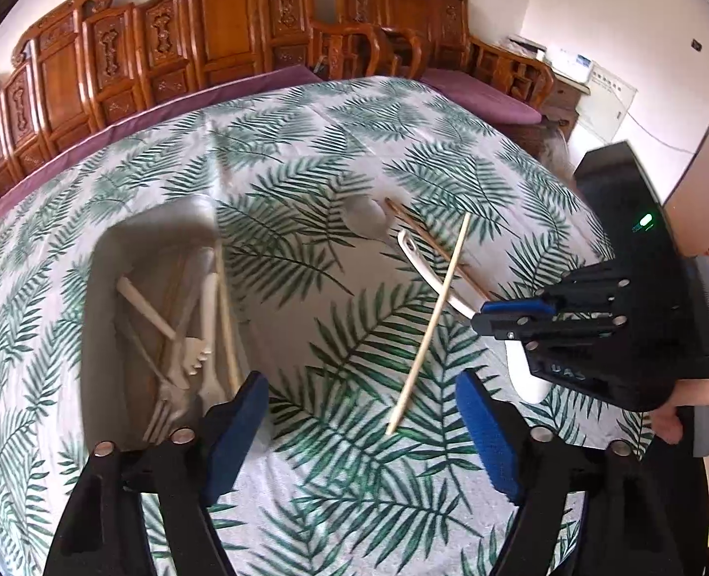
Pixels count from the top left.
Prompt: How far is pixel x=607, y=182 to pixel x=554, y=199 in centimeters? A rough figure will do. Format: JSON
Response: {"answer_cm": 37}

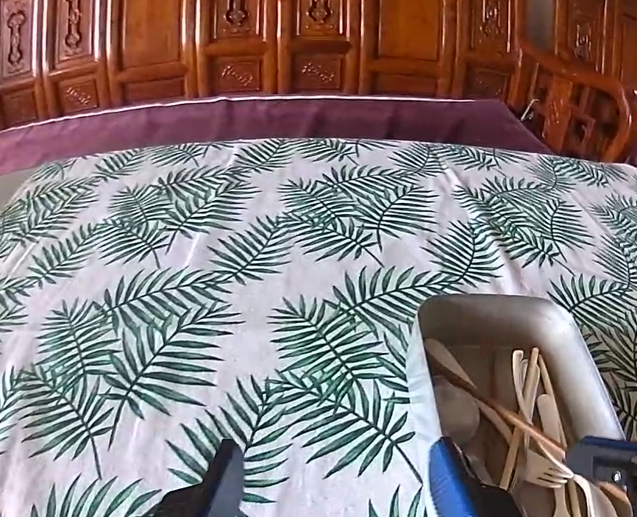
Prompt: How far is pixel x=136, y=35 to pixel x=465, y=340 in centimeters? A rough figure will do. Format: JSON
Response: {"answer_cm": 122}

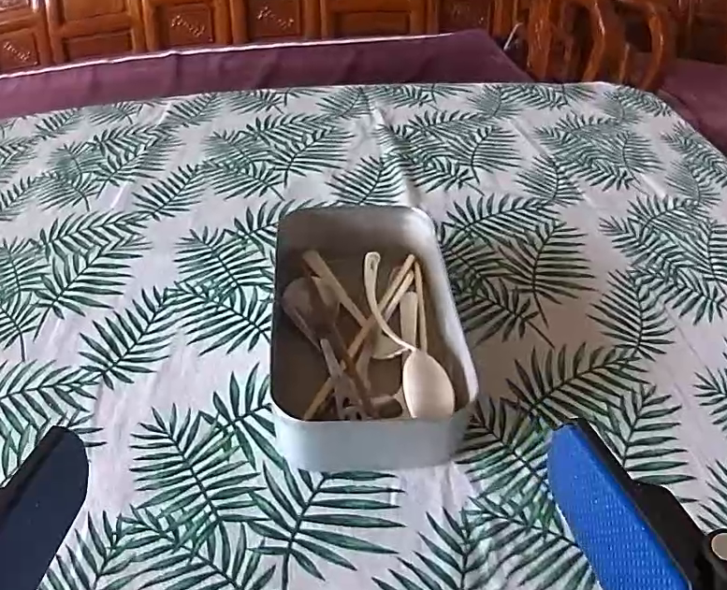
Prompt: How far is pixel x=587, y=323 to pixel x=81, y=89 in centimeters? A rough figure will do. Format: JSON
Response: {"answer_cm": 112}

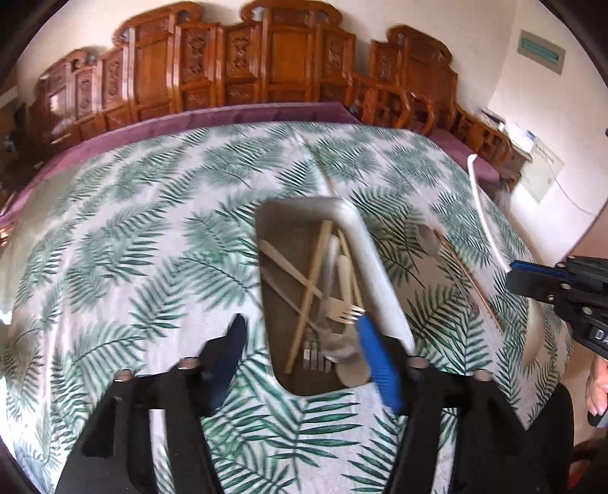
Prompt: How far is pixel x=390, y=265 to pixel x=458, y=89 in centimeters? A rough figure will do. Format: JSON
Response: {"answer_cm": 177}

